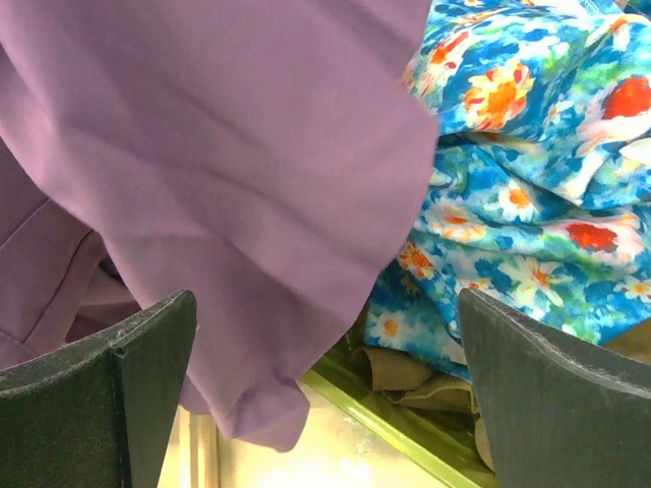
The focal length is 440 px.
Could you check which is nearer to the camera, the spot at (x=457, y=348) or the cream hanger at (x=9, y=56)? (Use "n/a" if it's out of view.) n/a
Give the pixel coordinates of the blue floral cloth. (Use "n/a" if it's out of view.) (x=583, y=163)
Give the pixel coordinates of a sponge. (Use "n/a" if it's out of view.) n/a
